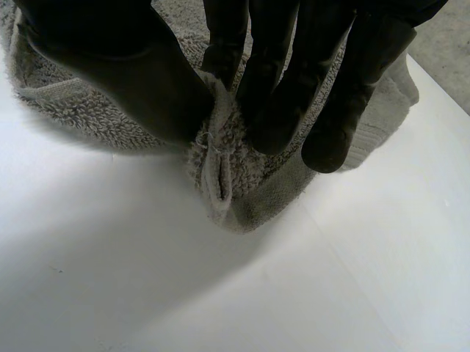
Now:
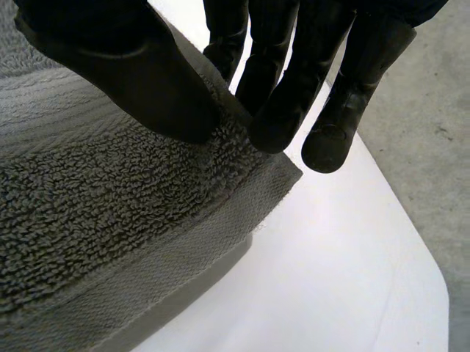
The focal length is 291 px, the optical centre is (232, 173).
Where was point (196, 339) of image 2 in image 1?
[436, 272]
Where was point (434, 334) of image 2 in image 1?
out of view
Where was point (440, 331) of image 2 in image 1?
out of view
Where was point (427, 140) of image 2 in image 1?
out of view
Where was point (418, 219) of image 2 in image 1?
out of view
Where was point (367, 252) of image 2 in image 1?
out of view
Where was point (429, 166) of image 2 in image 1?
out of view
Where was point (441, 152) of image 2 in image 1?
out of view
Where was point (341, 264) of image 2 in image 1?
out of view
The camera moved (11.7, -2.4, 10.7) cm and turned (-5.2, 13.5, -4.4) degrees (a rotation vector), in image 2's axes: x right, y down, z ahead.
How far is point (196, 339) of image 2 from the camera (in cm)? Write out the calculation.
In image 1: (436, 272)
Lens distortion: small
With the camera's turn undone = (436, 272) rotated by (5.2, -13.5, 4.4) degrees = (337, 244)
Disparity in x = 337 - 196 = 141 px
Pixels from centre = 337 - 232 = 105 px
Depth = (focal length * move right - pixels from centre * move ahead) / disparity = (291 * 11.7 - 105 * 10.7) / 141 = (3404.7 - 1123.5) / 141 = 2281.2 / 141 = 16.2 cm
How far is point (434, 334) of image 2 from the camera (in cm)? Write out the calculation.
In image 1: out of view, so can't triangulate
Depth by eye ~ 36.9 cm
